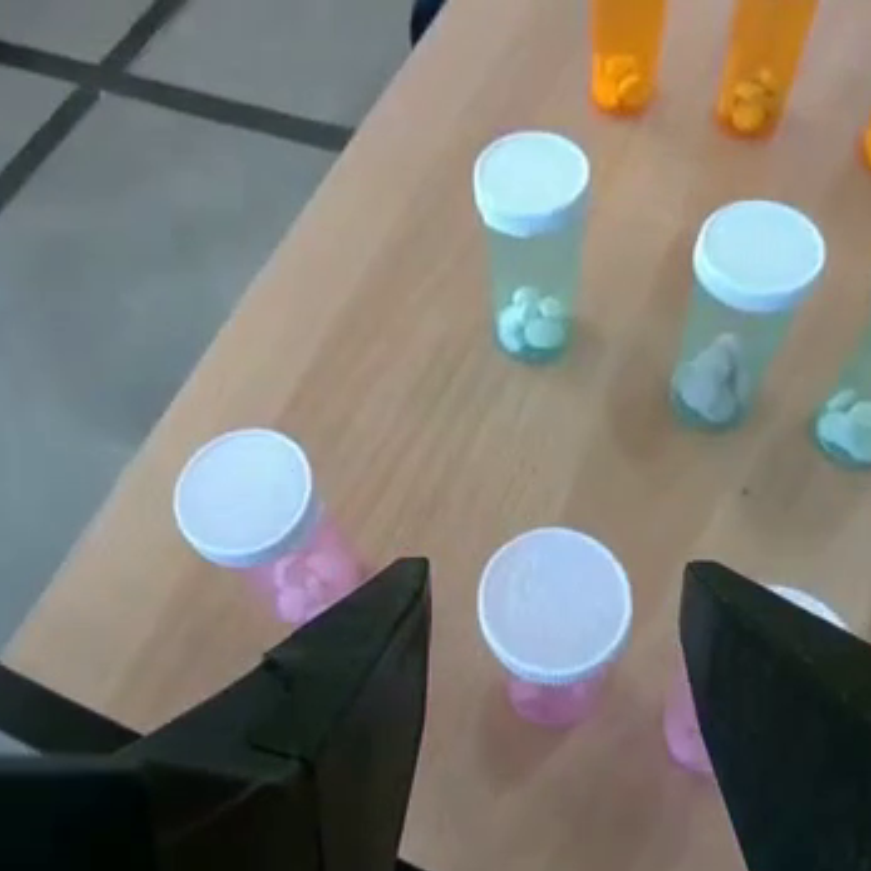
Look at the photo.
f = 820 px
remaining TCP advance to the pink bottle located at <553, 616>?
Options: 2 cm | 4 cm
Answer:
2 cm
